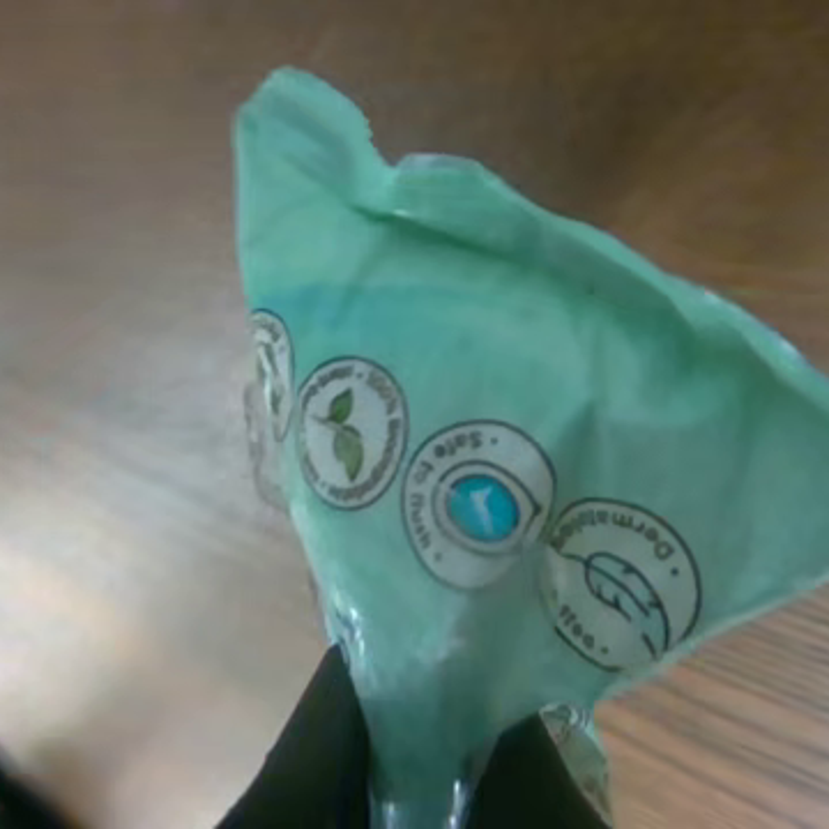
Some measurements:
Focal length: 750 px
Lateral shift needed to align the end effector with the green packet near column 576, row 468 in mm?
Right 15 millimetres
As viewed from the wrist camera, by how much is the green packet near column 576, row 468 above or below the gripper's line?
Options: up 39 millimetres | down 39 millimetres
up 39 millimetres
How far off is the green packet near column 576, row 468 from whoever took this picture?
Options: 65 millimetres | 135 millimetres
65 millimetres
